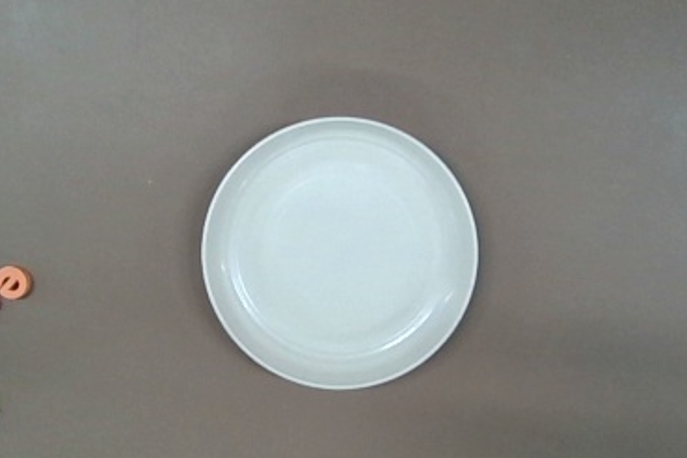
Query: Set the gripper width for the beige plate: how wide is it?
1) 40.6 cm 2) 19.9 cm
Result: 2
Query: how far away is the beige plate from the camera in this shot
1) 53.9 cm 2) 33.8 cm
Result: 1
